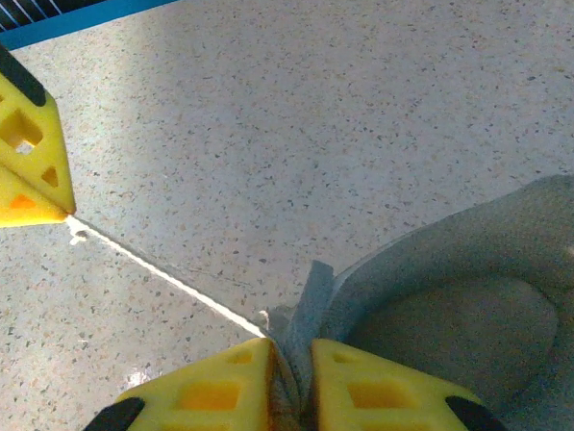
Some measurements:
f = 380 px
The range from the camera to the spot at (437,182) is 22.9 cm.
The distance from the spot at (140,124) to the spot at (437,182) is 23.1 cm.
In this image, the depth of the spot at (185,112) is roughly 30.3 cm.
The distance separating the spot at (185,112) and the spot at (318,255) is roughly 16.7 cm.
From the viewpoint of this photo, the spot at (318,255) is 22.1 cm away.
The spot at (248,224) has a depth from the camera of 24.1 cm.
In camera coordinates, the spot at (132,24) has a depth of 38.0 cm.
